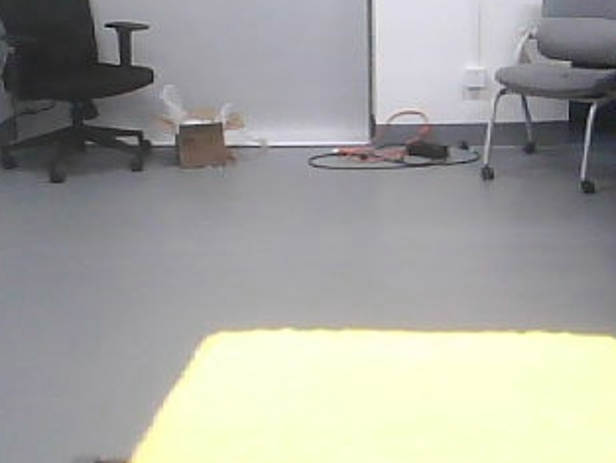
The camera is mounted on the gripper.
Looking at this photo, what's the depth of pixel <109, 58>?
Roughly 15.1 ft from the viewpoint.

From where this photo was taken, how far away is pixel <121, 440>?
It's about 6.9 ft away.

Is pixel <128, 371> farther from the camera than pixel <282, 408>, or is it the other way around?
Pixel <128, 371> is the more distant one.

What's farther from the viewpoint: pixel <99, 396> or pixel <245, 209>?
Pixel <245, 209> is further away.

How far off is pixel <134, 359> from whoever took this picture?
The depth is 8.2 ft.

